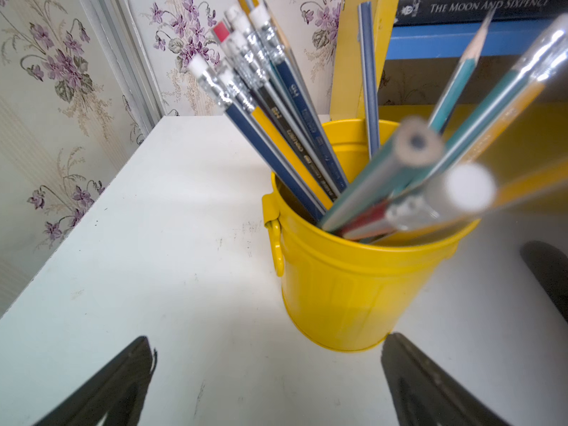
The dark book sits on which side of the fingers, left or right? right
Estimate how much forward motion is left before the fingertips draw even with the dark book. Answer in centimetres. 13.3
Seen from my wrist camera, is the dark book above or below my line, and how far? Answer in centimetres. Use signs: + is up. +12.5
